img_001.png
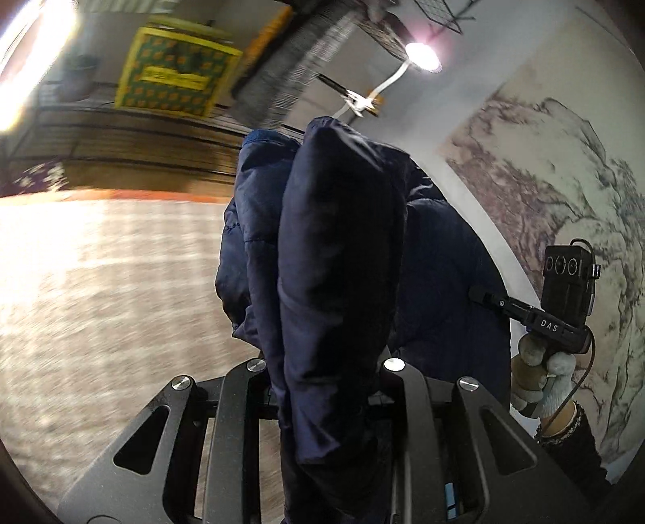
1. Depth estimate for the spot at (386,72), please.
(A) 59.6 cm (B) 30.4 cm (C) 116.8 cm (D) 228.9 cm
C
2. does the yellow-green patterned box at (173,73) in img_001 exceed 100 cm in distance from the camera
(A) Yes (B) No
B
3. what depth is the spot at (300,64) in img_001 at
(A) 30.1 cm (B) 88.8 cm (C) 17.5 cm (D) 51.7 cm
D
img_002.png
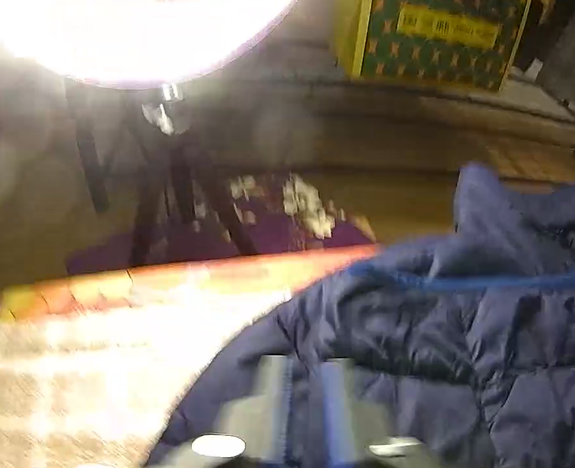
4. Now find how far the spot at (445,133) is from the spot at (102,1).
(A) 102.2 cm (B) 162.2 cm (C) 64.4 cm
A
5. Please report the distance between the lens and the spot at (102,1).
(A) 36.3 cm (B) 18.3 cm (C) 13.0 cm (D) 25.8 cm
B
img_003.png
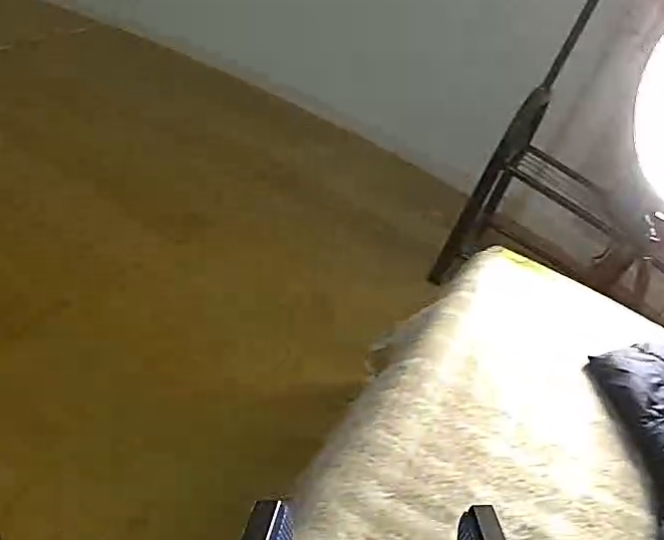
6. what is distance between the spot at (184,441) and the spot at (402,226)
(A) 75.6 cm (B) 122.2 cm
A
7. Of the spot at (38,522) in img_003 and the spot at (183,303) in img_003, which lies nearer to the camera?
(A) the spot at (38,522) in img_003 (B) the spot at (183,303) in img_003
A
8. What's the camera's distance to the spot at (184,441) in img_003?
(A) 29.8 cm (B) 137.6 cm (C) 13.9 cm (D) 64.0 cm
D
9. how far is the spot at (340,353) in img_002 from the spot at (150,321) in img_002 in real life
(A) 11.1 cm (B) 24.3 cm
A
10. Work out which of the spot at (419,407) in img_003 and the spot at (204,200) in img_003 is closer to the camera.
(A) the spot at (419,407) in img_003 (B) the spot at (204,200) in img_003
A
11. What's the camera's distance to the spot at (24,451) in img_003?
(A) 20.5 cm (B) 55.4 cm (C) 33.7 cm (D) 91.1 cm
B
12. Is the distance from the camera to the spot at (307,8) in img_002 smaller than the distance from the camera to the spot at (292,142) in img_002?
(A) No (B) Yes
B
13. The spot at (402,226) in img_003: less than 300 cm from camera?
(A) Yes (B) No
A
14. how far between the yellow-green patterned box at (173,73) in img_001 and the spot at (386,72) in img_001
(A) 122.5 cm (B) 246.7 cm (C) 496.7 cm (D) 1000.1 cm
A
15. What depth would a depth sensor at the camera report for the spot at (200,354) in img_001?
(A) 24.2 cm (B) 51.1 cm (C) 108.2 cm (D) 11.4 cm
A
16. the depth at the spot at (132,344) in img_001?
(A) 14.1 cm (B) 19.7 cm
B
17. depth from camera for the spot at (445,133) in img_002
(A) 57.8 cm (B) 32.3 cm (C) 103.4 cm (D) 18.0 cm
C
